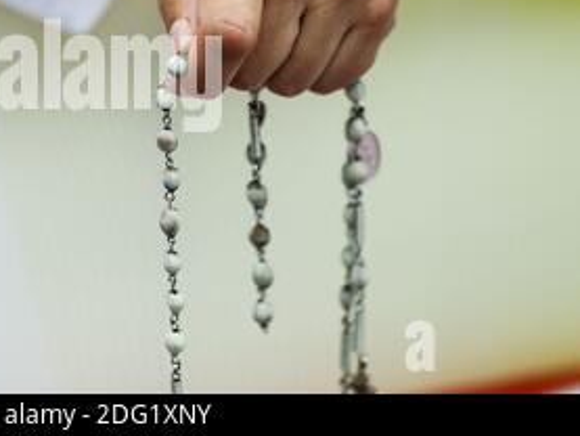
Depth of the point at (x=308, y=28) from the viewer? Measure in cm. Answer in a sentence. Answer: From the viewpoint of this photo, the point at (x=308, y=28) is 88.5cm away.
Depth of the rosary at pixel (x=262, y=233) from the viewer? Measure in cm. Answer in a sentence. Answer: From the viewpoint of this photo, the rosary at pixel (x=262, y=233) is 89.9cm away.
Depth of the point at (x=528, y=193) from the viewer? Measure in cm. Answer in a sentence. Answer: From the viewpoint of this photo, the point at (x=528, y=193) is 104.1cm away.
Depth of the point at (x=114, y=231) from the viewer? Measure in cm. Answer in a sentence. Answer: From the viewpoint of this photo, the point at (x=114, y=231) is 94.9cm away.
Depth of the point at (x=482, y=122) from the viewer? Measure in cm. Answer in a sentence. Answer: From the viewpoint of this photo, the point at (x=482, y=122) is 102.4cm away.
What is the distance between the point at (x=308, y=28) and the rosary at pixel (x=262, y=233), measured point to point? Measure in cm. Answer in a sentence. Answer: The vector from the point at (x=308, y=28) to the rosary at pixel (x=262, y=233) has a length of 7.7cm.
